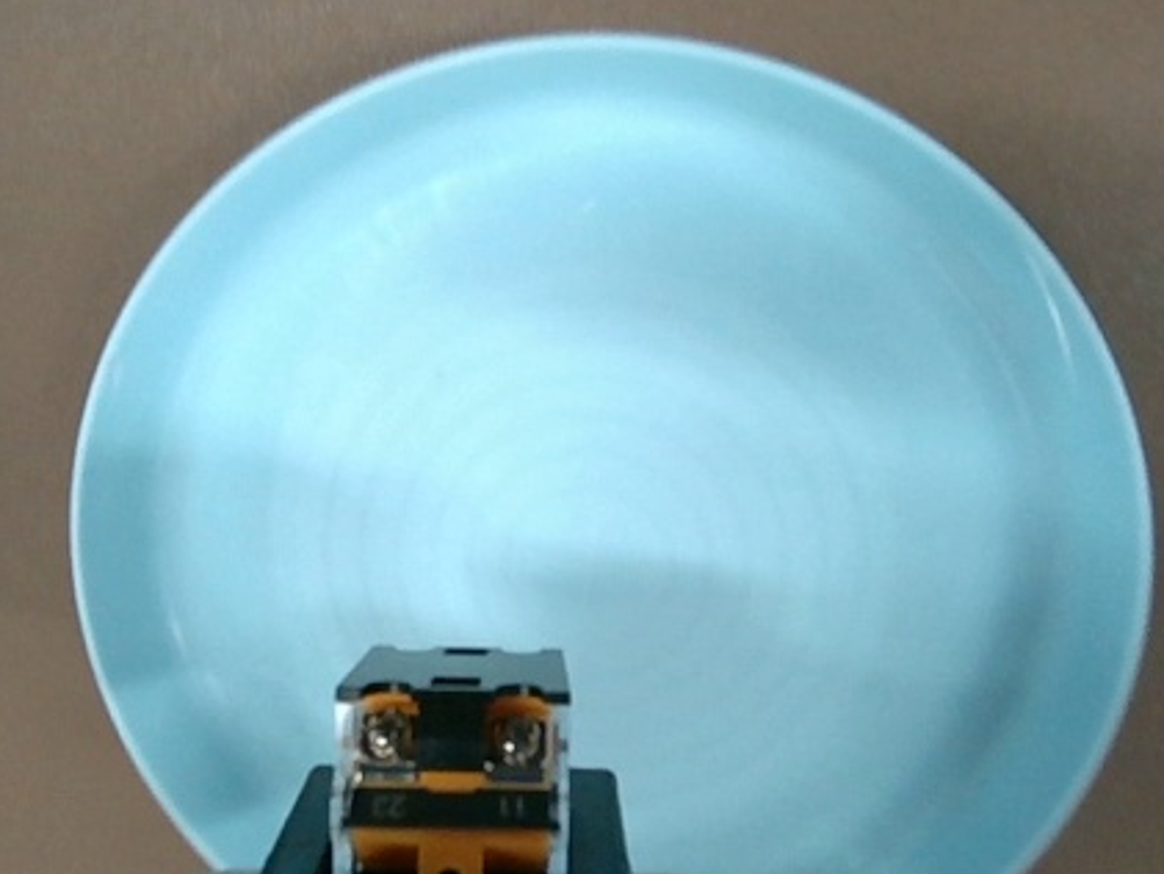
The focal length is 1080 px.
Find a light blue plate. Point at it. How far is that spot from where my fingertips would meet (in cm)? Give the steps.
Where the fingertips would meet: at (458, 867), depth ≈ 16.4 cm
Light blue plate: at (623, 352), depth ≈ 18.7 cm
Ahead = object depth - fingertip depth = 18.7 - 16.4 = 2.3 cm
Right of the fingertips ≈ 2.7 cm
Down from the fingertips ≈ -8.1 cm
Straight-line distance = sqrt(ahead^2 + right^2 + down^2) = sqrt(2.3^2 + 2.7^2 + (-8.1)^2) = 8.8 cm
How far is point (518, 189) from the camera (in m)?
0.18
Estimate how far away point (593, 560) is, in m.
0.20
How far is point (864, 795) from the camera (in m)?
0.21
